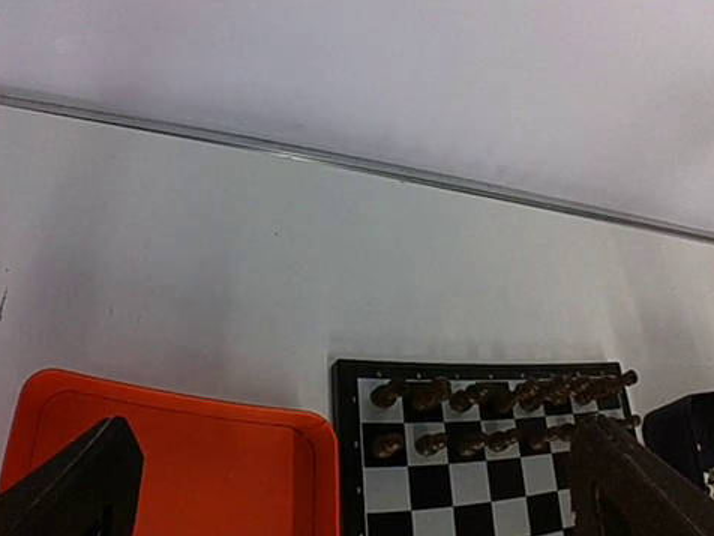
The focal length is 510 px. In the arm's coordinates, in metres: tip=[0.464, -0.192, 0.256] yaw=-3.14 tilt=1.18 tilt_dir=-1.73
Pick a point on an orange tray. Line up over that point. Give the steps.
Orange tray: pixel (239, 485)
Where the gripper would land: (211, 517)
Error right in the picture ≈ 0.015 m
Error up in the picture ≈ 0.023 m
Picture right, in the arm's axes = (cos(yaw), sin(yaw)) = (cos(-3.14), sin(-3.14)) = (-1.000, -0.002)
Picture up, in the arm's axes = (-sin(yaw), cos(yaw)) = (0.002, -1.000)
Move = error right * picture right + error up * picture up = 0.015 * (-1.000, -0.002) + 0.023 * (0.002, -1.000) = (-0.015, -0.023) m
New position = tip + move = (0.464, -0.192) + (-0.015, -0.023) = (0.449, -0.215) m
Length of the move = sqrt((-0.015)^2 + (-0.023)^2) = 0.027 m
Lined up already (within 0.02 m)? 0.027 >= 0.02, so no
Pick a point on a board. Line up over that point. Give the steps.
Board: pixel (492, 505)
Where the gripper would land: (211, 517)
Error right in the picture ≈ 0.192 m
Error up in the picture ≈ 0.014 m
Picture right, in the arm's axes = (cos(yaw), sin(yaw)) = (cos(-3.14), sin(-3.14)) = (-1.000, -0.002)
Picture up, in the arm's axes = (-sin(yaw), cos(yaw)) = (0.002, -1.000)
Move = error right * picture right + error up * picture up = 0.192 * (-1.000, -0.002) + 0.014 * (0.002, -1.000) = (-0.192, -0.014) m
New position = tip + move = (0.464, -0.192) + (-0.192, -0.014) = (0.272, -0.206) m
Length of the move = sqrt((-0.192)^2 + (-0.014)^2) = 0.193 m
Lined up already (within 0.02 m)? 0.193 >= 0.02, so no
